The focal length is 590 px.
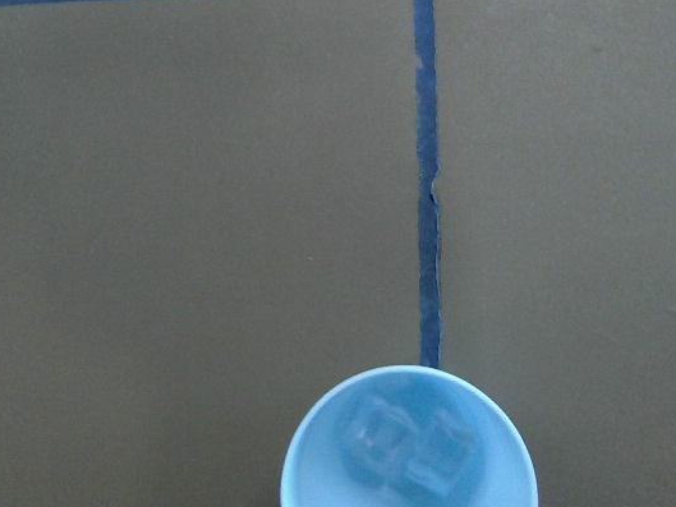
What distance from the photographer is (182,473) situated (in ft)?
0.886

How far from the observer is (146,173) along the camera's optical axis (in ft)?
0.932

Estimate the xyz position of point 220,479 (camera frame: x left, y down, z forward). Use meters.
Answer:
(0.052, 0.101, 0.268)

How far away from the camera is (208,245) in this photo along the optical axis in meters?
0.278

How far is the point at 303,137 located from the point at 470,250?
9.4 cm

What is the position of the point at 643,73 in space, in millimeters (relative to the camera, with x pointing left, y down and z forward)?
(-140, -82, 264)

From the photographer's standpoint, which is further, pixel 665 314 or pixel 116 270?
pixel 116 270

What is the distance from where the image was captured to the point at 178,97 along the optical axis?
28.5cm

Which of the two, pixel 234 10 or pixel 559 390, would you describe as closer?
pixel 559 390

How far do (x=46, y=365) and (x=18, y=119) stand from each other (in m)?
0.121

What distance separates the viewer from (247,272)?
27.5 centimetres

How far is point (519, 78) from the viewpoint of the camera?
0.883ft

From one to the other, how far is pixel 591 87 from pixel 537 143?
3.6 cm

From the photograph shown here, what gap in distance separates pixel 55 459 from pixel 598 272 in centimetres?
26.0

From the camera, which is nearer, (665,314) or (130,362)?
(665,314)

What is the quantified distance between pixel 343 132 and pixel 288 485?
157 mm

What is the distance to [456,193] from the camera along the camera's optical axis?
26.8cm

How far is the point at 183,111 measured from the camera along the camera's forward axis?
0.285 m

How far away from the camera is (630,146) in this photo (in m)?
0.262

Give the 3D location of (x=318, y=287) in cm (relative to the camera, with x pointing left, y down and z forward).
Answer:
(0.9, 1.6, 27.1)

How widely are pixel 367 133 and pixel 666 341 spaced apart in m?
0.161
